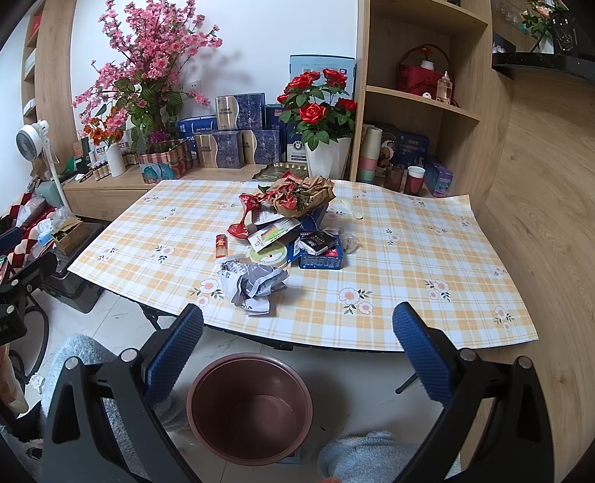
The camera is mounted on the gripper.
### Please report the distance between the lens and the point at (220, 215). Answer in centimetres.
about 63 cm

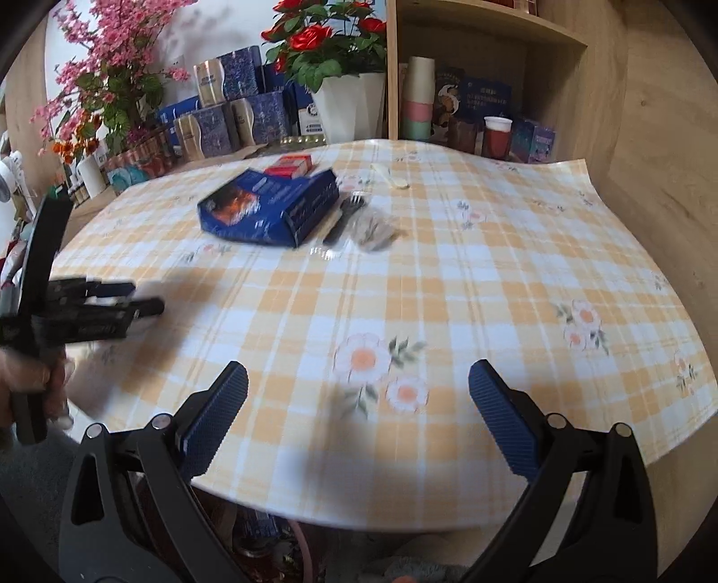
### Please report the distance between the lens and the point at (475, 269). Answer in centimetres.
about 24 cm

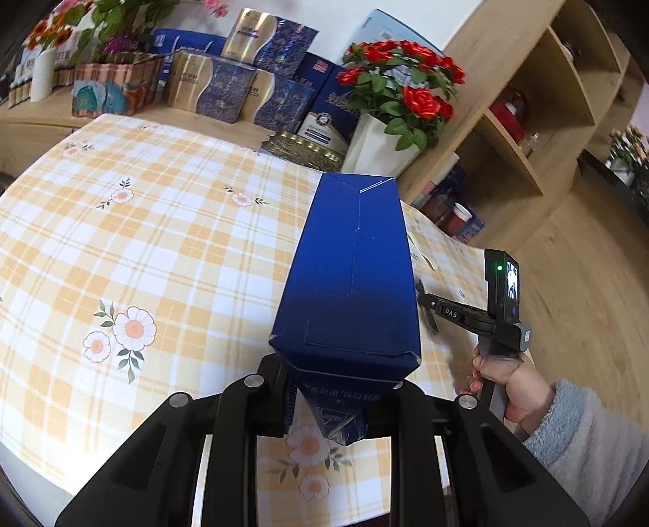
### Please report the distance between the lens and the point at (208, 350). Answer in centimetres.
about 18 cm

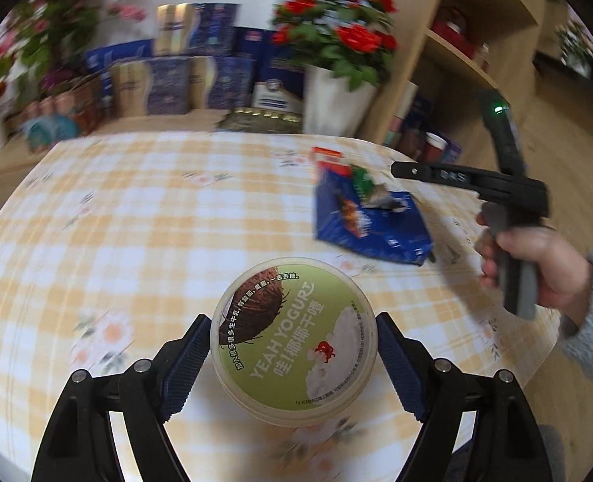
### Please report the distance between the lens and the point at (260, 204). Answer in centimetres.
about 30 cm

